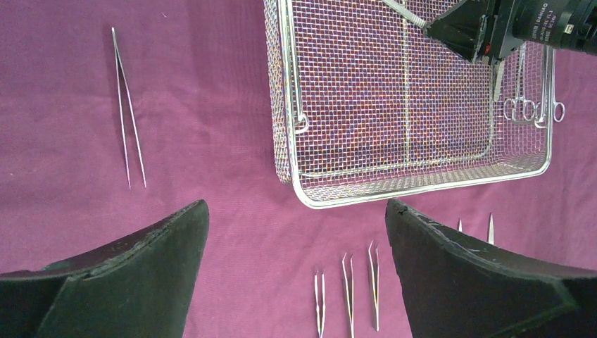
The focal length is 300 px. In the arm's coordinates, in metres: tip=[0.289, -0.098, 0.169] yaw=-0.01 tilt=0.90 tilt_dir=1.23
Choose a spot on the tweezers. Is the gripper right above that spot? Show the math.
Tweezers: at (117, 51)
Going straight down, the gripper lands at: (237, 181)
Gap right in the image ≈ -0.099 m
Gap up in the image ≈ 0.112 m
Image right, in the arm's axes = (cos(yaw), sin(yaw)) = (cos(-0.01), sin(-0.01)) = (1.000, -0.010)
Image up, in the arm's axes = (-sin(yaw), cos(yaw)) = (0.010, 1.000)
Move = gap right * image right + gap up * image up = -0.099 * (1.000, -0.010) + 0.112 * (0.010, 1.000) = (-0.098, 0.113) m
Goal = tip + move = (0.289, -0.098) + (-0.098, 0.113) = (0.191, 0.015) m
Distance to move = sqrt((-0.098)^2 + 0.113^2) = 0.150 m
Lined up (within 0.02 m)? 0.150 >= 0.02, so no
